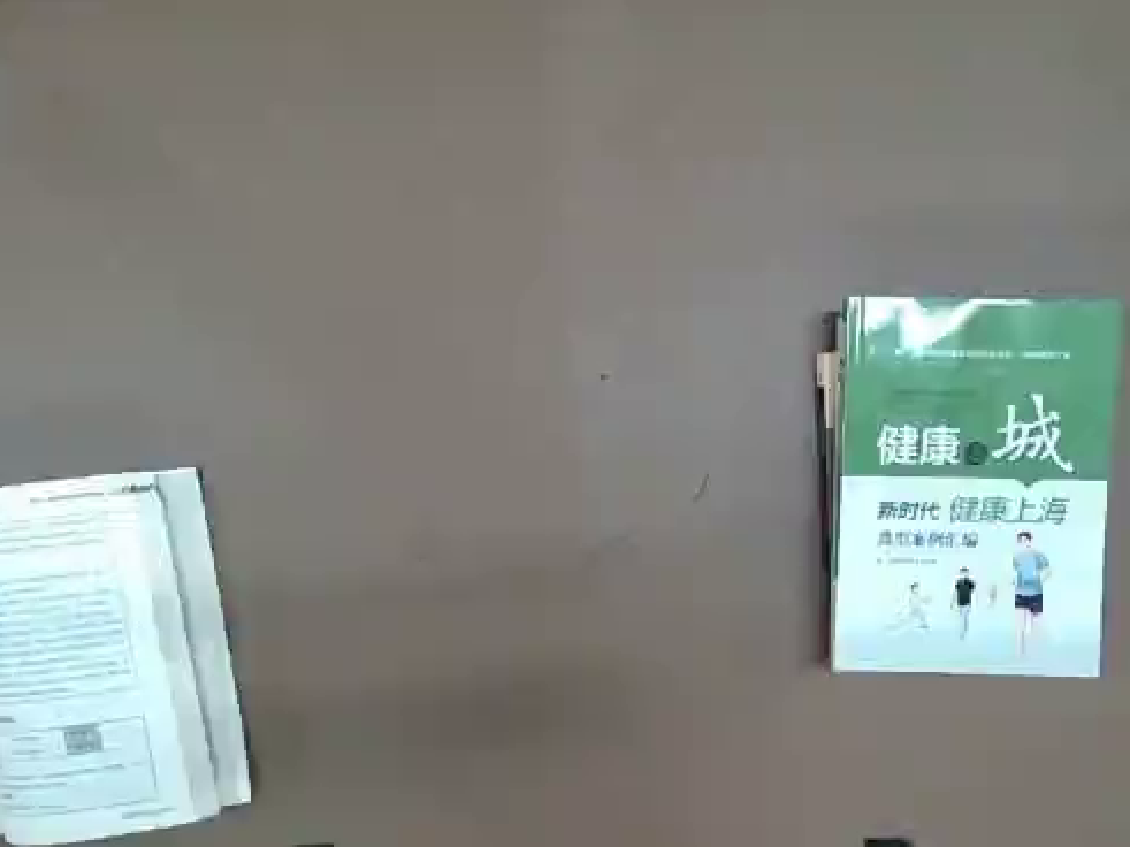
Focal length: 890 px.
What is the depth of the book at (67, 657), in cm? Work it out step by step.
True size ≈ 24.2 cm
Edges: (49, 481), (87, 838)
Size in the image = √((87 - 49)² + (838 - 481)²) = 359 px
Distance = focal length · true size / size in the image = 890 · 24.2 / 359 = 60.0 cm
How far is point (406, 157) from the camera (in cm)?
58.6
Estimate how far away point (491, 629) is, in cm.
61.7
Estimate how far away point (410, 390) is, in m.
0.60
